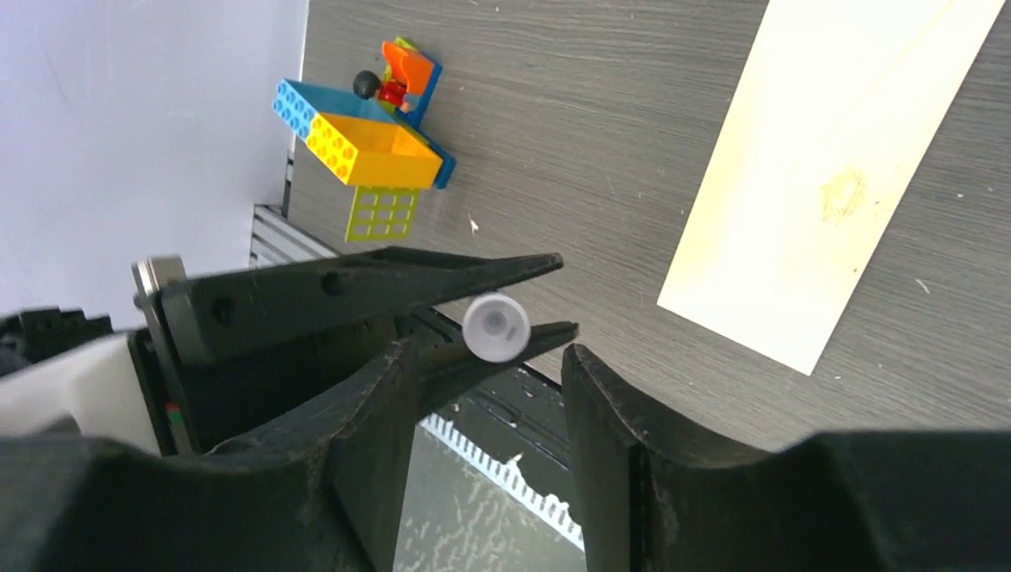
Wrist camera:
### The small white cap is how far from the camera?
0.160 m

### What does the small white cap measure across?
0.021 m

